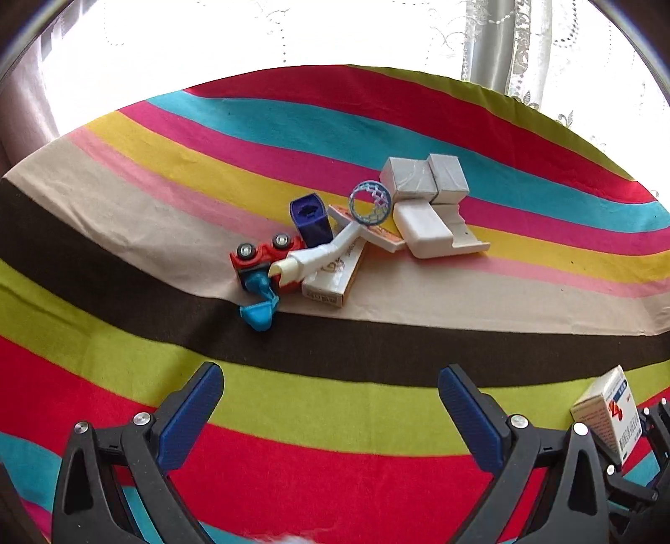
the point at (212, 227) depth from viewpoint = 19cm
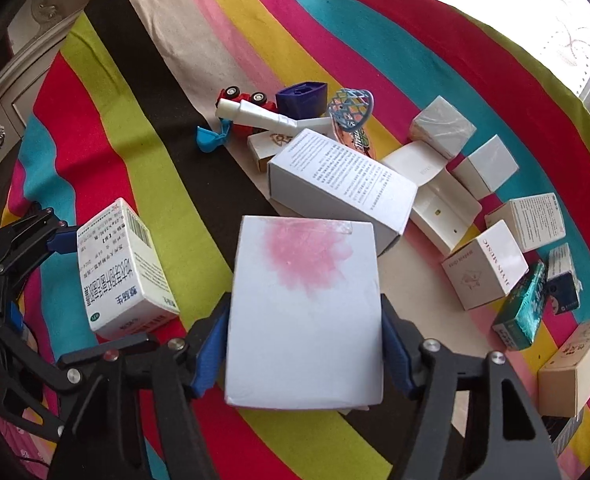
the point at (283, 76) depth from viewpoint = 20cm
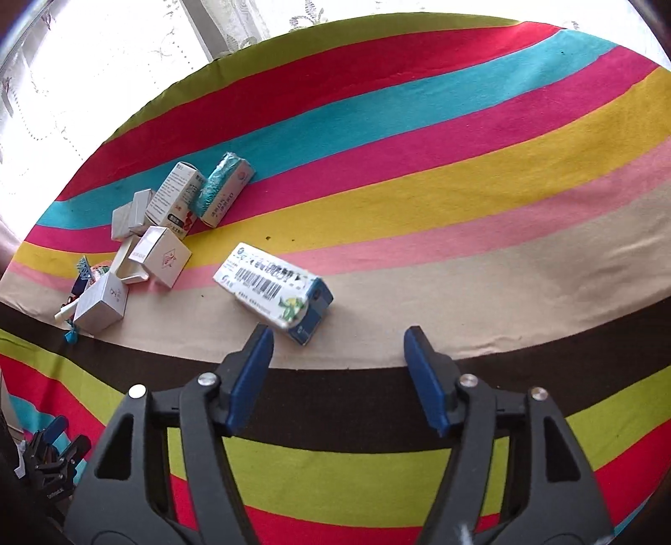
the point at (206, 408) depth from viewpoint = 6cm
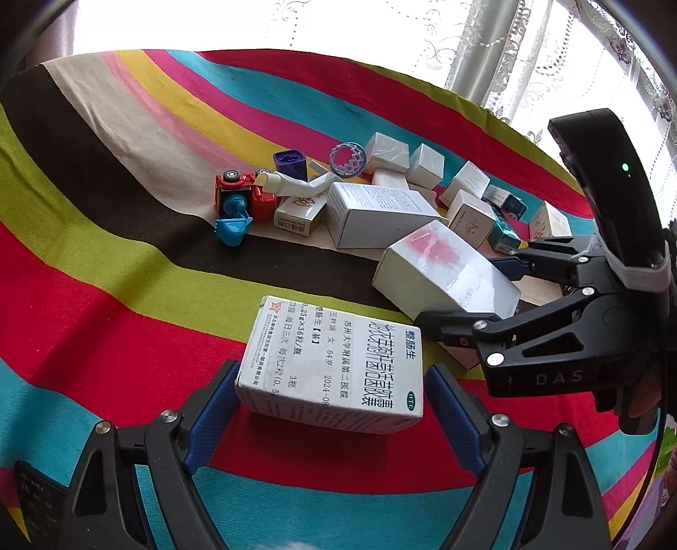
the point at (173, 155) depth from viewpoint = 16cm
